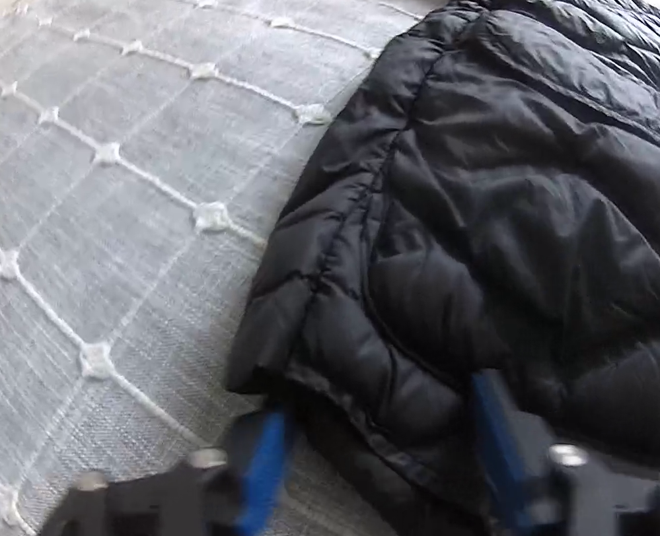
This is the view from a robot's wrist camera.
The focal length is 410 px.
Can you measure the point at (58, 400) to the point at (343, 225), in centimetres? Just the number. 10.2
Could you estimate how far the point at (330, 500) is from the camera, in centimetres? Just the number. 9.5
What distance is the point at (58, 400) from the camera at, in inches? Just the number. 3.9
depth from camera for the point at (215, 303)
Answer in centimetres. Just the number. 11.9
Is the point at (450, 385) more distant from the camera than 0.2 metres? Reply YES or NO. NO
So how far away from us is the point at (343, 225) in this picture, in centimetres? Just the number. 11.4
